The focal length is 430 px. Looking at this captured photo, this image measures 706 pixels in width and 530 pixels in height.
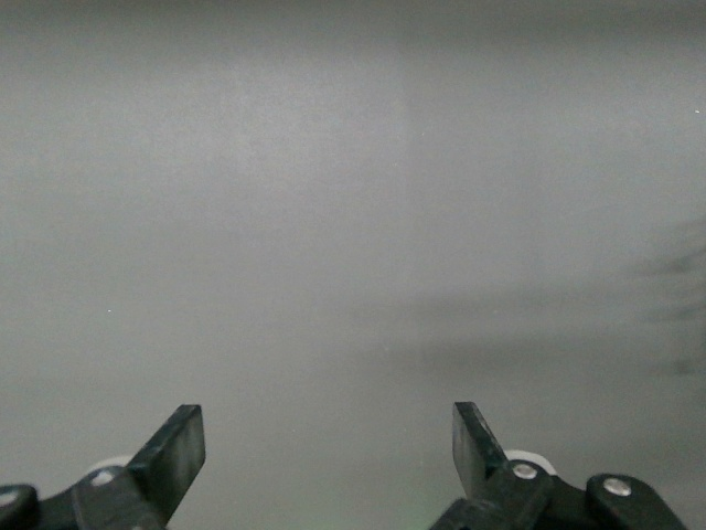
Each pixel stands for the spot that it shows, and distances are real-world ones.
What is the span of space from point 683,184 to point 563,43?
0.242 meters

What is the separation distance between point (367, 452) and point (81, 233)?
508mm

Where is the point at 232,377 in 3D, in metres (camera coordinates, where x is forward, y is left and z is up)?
(0.611, 0.178, -0.154)

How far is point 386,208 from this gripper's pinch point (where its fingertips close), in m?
0.429

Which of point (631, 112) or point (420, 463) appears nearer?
point (631, 112)

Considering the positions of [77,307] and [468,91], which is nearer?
[468,91]

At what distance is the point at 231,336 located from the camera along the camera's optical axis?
0.601 m

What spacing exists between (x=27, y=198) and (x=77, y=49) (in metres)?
0.208

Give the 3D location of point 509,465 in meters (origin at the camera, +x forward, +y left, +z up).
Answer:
(0.108, -0.039, -0.050)

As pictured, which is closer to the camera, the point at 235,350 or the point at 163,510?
the point at 163,510

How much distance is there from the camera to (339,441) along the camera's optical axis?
625 millimetres

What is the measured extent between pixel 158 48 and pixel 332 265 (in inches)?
13.95

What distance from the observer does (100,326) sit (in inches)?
23.71

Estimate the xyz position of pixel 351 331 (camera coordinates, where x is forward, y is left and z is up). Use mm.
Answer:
(596, 7, -86)

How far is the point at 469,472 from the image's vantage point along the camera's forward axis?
0.426 ft

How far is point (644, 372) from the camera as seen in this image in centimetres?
59.8

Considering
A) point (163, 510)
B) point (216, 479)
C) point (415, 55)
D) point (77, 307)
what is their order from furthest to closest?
1. point (216, 479)
2. point (77, 307)
3. point (415, 55)
4. point (163, 510)

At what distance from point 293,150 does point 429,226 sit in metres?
0.204

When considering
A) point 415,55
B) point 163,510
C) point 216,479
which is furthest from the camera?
point 216,479

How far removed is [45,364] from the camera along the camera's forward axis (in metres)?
0.614

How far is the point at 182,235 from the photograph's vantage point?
1.895 feet

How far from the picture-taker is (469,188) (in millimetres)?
559

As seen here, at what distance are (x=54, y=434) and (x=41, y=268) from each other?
251 millimetres

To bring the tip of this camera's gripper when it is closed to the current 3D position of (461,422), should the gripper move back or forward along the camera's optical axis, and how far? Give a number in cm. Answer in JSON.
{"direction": "back", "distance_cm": 2.7}

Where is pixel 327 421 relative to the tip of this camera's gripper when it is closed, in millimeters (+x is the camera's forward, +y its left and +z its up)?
(456, 32, -158)

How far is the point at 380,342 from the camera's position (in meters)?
0.598

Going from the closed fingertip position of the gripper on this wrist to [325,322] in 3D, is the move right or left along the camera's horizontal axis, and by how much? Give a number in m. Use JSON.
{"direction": "left", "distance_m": 0.032}
